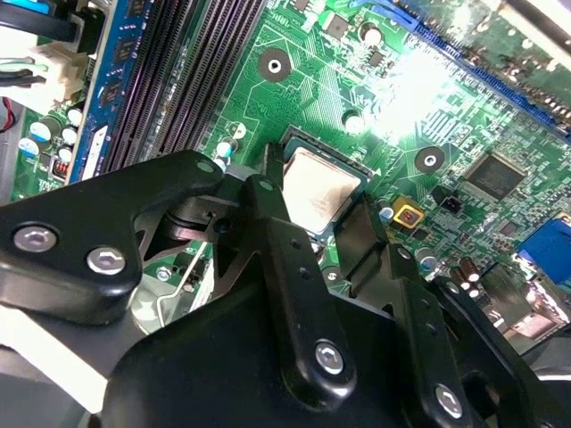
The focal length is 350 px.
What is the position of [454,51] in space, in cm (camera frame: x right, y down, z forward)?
(5.7, -5.4, 11.7)

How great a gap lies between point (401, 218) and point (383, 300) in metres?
0.059

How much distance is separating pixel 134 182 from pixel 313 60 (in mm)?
82

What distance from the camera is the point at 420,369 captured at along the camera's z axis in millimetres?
74

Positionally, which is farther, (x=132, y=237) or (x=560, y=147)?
(x=560, y=147)

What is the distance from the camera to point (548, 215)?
16.1cm

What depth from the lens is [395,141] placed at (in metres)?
0.146

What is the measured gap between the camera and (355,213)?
0.496ft

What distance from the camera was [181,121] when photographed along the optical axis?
140 millimetres

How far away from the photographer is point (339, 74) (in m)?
0.133

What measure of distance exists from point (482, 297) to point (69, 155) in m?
0.209

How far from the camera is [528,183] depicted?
153 mm

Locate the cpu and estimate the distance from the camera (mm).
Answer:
[323,189], 153 mm

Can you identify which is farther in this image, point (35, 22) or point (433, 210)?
point (433, 210)

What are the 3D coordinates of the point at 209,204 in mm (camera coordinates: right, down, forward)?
(-22, -2, 105)

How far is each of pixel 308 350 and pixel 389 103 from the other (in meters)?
0.107

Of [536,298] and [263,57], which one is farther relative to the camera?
[536,298]

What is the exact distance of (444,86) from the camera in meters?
0.134
